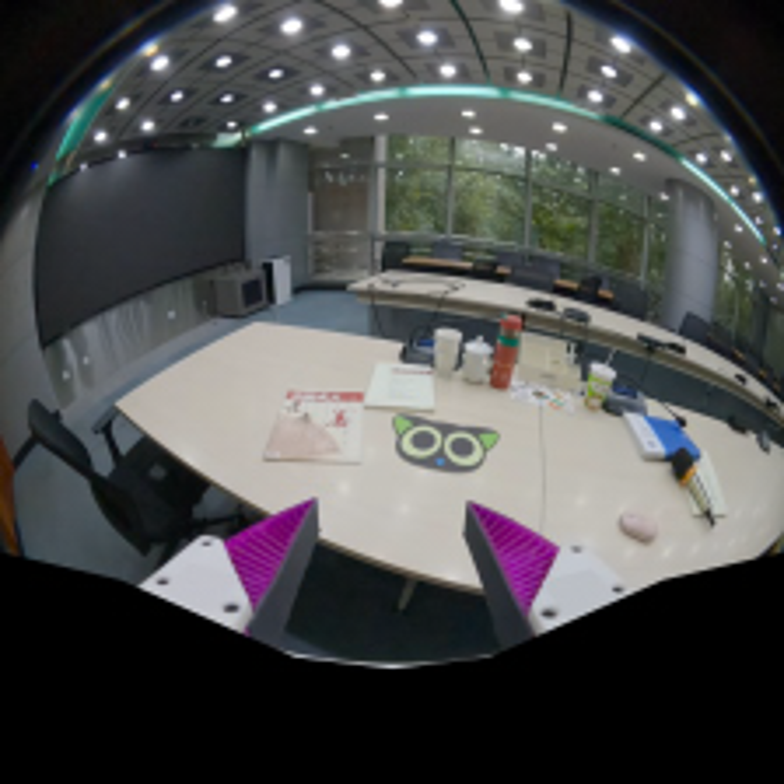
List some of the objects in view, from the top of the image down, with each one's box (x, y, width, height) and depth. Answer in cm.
1. black office chair: [382, 242, 28, 31]; 450.7 cm
2. black office chair: [430, 242, 32, 17]; 424.8 cm
3. black office chair: [508, 262, 48, 32]; 254.9 cm
4. black office chair: [578, 276, 24, 28]; 256.1 cm
5. black office chair: [612, 280, 36, 38]; 253.0 cm
6. red bottle: [490, 315, 32, 73]; 85.2 cm
7. white lidded mug: [462, 336, 32, 49]; 88.4 cm
8. white paper notebook: [364, 364, 70, 46]; 88.0 cm
9. green and white cup: [584, 364, 32, 46]; 75.1 cm
10. magazine: [262, 392, 102, 70]; 71.8 cm

